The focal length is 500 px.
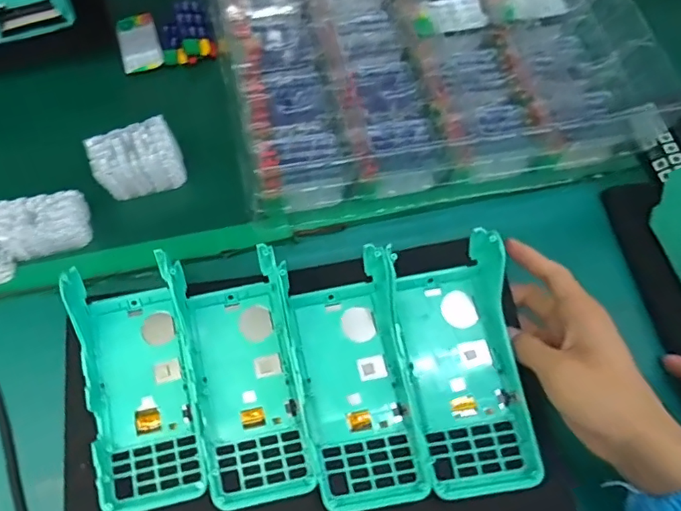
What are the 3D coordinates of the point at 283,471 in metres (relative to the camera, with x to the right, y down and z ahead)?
(-0.043, 0.155, 0.354)

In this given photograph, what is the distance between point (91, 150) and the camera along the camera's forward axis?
36.8 cm

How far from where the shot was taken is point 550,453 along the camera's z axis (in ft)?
1.19

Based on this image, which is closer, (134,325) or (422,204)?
(134,325)

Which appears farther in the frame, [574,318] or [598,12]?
[598,12]

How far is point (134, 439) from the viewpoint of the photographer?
13.51 inches

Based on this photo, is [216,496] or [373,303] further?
[373,303]

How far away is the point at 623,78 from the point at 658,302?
0.624 ft

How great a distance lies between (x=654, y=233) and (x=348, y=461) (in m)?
0.32

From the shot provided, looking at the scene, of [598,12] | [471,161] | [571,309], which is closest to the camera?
[571,309]

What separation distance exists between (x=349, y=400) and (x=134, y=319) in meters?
0.18

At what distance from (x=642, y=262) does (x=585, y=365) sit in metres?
0.17

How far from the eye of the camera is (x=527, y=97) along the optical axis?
0.45 m

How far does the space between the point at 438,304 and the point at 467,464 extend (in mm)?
114

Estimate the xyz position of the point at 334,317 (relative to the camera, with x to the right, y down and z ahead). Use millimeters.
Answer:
(-8, 49, 392)

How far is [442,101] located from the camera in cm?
42.6

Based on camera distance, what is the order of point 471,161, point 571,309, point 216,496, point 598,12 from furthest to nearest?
1. point 598,12
2. point 471,161
3. point 571,309
4. point 216,496

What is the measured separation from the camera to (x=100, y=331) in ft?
1.20

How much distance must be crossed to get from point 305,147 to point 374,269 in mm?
121

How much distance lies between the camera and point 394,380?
37.7 centimetres

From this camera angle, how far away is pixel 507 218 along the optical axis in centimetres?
50.3

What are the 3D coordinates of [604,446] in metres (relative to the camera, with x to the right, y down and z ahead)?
(0.161, 0.120, 0.343)

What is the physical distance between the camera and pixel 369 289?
15.44 inches
